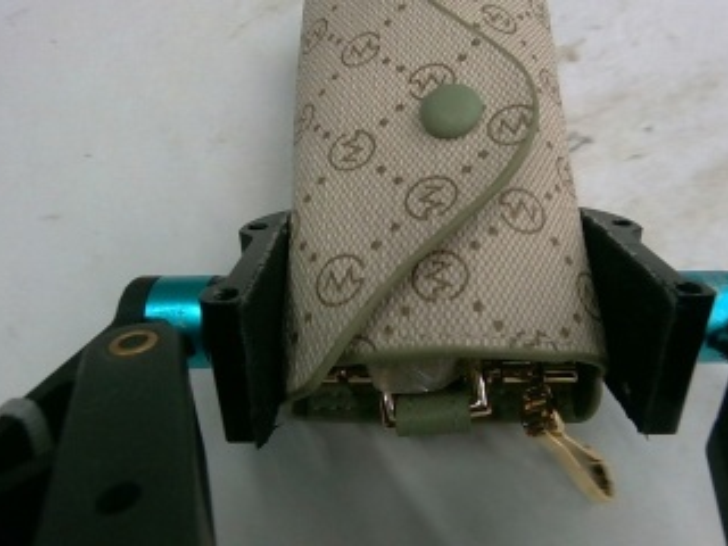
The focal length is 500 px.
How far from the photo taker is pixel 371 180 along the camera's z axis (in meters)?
0.085

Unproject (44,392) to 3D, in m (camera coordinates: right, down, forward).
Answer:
(-0.041, 0.016, 0.067)

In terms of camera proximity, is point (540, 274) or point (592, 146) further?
point (592, 146)

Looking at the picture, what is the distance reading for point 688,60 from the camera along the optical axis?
0.435 feet

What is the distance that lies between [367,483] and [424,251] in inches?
1.80

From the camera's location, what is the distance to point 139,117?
13.2cm

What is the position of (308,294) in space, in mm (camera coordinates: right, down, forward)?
(-9, 4, 82)

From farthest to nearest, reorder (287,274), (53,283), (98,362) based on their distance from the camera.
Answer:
(53,283), (287,274), (98,362)

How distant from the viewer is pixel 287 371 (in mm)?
81

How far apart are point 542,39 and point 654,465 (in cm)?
8.6

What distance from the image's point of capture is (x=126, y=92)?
13.6cm

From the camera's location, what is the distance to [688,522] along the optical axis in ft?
0.281

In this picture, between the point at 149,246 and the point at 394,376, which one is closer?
the point at 394,376

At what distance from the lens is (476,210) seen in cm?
8.0

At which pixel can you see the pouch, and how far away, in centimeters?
[431,194], 8.2 centimeters

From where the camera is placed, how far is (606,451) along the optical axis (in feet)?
0.300

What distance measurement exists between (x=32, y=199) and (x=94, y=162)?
0.016m
